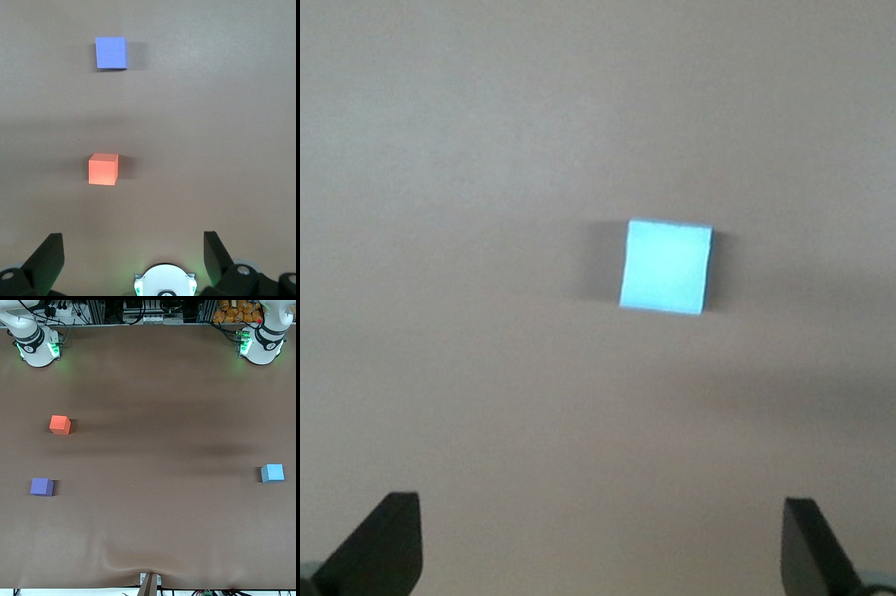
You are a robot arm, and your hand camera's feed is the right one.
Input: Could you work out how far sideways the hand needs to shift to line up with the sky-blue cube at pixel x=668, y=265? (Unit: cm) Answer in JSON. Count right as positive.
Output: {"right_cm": 2.9}
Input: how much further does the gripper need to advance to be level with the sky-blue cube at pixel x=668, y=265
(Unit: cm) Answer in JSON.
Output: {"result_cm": 27.4}
